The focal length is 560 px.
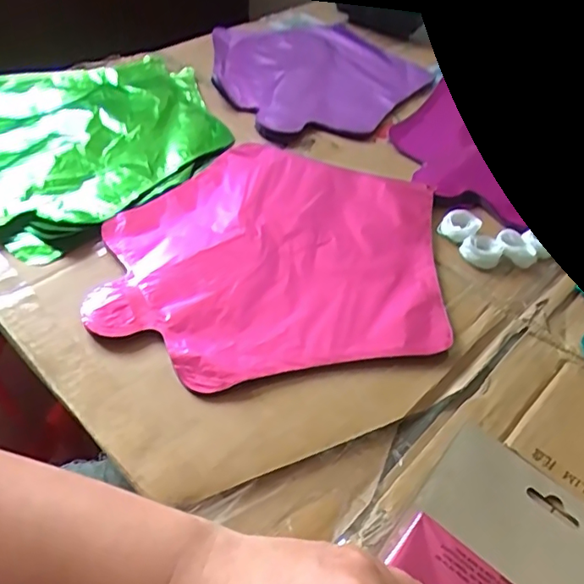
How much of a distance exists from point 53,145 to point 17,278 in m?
0.166

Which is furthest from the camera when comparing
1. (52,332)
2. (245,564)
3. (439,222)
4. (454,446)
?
(439,222)

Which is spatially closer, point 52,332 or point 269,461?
point 269,461

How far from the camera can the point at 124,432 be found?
0.297m

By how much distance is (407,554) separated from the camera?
10.26 inches

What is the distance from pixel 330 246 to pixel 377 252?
0.112 ft

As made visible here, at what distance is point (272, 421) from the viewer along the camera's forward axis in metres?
0.309

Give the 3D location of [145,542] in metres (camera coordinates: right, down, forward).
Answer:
(-0.058, 0.098, 0.218)

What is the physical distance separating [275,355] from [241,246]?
97 millimetres

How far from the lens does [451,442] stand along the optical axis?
0.305 meters

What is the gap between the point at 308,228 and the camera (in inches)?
16.49

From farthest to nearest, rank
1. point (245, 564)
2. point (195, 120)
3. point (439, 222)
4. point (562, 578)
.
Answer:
1. point (195, 120)
2. point (439, 222)
3. point (562, 578)
4. point (245, 564)

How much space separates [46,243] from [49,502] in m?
0.222

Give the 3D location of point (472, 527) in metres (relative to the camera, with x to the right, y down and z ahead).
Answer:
(0.089, 0.116, 0.274)

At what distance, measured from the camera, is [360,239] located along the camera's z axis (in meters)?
0.416

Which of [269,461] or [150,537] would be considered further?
[269,461]

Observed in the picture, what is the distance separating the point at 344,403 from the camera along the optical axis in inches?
12.54

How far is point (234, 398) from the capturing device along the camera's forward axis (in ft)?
1.044

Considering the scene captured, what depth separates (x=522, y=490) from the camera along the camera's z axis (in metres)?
0.291

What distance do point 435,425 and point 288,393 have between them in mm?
87

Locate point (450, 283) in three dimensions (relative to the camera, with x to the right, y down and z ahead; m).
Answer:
(0.112, -0.006, 0.395)

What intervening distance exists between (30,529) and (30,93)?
0.509 meters

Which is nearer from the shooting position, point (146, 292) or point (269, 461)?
point (269, 461)
